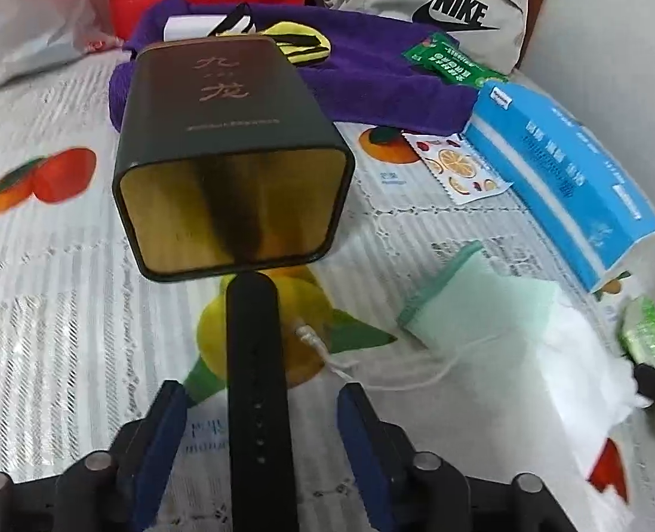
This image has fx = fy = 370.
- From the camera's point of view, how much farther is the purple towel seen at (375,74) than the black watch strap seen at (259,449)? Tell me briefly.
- Something like 12 cm.
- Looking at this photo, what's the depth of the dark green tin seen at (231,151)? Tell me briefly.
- Roughly 10 cm from the viewpoint.
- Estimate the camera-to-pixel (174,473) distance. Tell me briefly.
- The camera is 10 cm from pixel (174,473).
